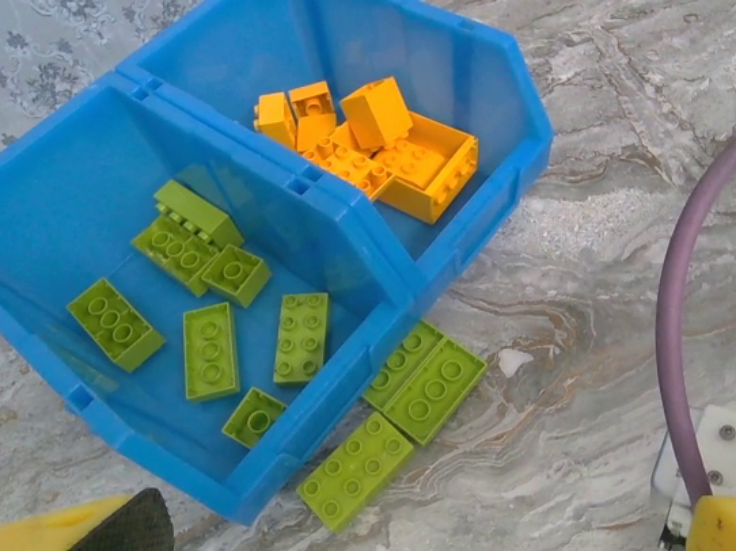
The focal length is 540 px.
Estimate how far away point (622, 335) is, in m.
0.342
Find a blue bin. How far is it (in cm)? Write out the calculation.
Position in the image: (63, 202)
Opposite edges: (106, 75), (413, 325)
Apparent size = √((413 - 106)² + (325 - 75)²) = 396 px
True size ≈ 24.7 cm
Distance from the camera = focal length × true size / apparent size = 540 × 24.7 / 396 = 33.7 cm
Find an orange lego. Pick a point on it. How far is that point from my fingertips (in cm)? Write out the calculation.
Where the fingertips would meet: at (422, 526), depth ≈ 9.3 cm
Orange lego: at (376, 114), depth ≈ 37.9 cm
Ahead = object depth - fingertip depth = 37.9 - 9.3 = 28.6 cm
Right of the fingertips ≈ -2.9 cm
Down from the fingertips ≈ -18.6 cm
Total distance = √(ahead² + right² + down²) = √(28.6² + (-2.9)² + (-18.6)²) = 34.2 cm
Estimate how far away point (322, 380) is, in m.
0.286
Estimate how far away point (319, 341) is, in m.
0.345
